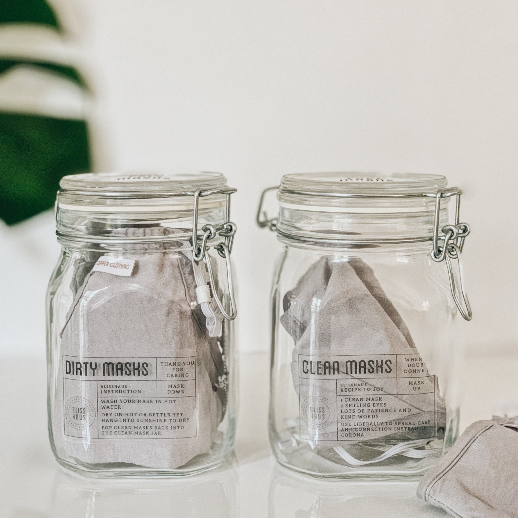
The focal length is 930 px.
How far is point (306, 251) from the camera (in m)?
0.554
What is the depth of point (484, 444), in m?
0.493
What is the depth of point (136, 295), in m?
0.515
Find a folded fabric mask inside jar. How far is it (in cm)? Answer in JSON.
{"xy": [143, 360], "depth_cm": 51.5}
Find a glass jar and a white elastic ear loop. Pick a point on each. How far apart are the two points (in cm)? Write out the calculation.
Glass jar: pixel (365, 323), depth ≈ 52.0 cm
White elastic ear loop: pixel (389, 452), depth ≈ 52.2 cm
Gap across the image ≈ 7.4 cm
Depth gap = 52.2 - 52.0 = 0.2 cm
Total distance = sqrt(gap across the image^2 + depth gap^2) = sqrt(7.4^2 + 0.2^2) = 7.4 cm
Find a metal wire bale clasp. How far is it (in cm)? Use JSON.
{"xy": [219, 247], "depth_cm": 55.4}
